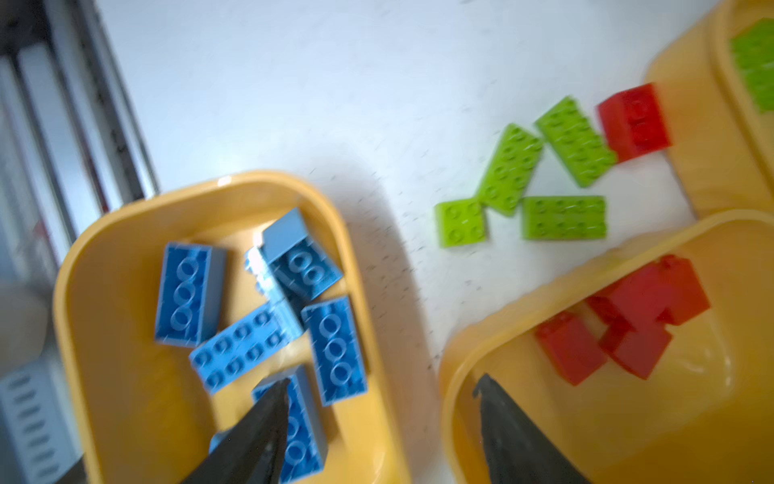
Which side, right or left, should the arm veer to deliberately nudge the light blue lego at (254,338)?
left
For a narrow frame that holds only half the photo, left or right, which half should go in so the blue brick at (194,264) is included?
left
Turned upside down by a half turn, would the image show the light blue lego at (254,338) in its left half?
no
